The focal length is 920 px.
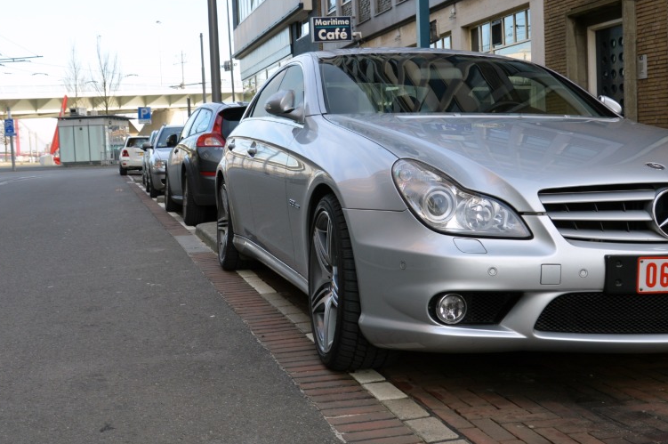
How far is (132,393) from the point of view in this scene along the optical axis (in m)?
4.04

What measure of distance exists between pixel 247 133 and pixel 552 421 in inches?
140

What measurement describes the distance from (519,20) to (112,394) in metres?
14.9

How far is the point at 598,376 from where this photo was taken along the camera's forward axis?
407 cm

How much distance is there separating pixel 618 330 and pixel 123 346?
2.66 meters

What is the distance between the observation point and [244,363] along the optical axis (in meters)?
4.50

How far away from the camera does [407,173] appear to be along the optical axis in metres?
3.67

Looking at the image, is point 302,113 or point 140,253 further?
point 140,253

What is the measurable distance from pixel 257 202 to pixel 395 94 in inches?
52.6

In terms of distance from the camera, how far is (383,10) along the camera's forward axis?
2549cm

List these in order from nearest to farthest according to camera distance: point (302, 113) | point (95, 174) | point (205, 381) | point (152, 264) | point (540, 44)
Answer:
point (205, 381) → point (302, 113) → point (152, 264) → point (540, 44) → point (95, 174)

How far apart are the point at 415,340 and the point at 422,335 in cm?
5

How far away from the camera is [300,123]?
5.12 metres

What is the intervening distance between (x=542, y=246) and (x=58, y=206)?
44.0 ft

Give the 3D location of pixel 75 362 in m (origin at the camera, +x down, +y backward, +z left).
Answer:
(0.70, -4.61, 1.29)

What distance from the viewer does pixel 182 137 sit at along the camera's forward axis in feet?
39.4

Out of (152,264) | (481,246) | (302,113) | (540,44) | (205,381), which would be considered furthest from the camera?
(540,44)

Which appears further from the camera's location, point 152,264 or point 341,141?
point 152,264

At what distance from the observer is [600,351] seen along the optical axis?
3.47m

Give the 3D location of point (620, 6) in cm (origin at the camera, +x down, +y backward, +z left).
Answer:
(-331, -1401, -441)

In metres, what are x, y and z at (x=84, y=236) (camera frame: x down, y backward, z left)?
(0.16, -10.50, 2.84)

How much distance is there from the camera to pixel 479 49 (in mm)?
20187

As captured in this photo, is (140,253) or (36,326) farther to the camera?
(140,253)
